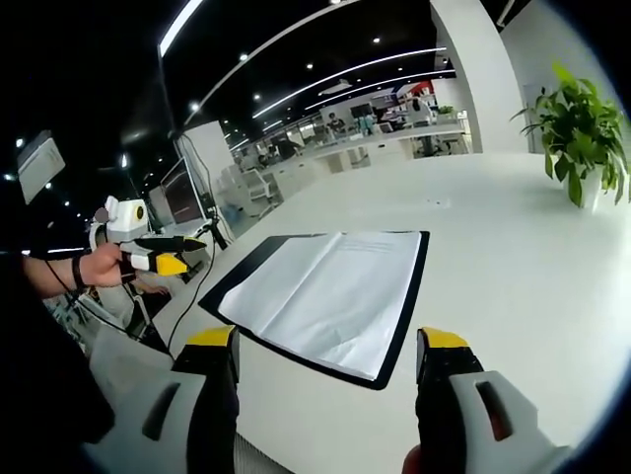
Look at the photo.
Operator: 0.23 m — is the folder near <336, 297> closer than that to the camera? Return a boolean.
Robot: false
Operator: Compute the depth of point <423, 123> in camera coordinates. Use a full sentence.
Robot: The depth of point <423, 123> is 3.60 m.
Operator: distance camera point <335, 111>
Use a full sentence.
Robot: The distance between the camera and point <335, 111> comes out to 4.65 m.
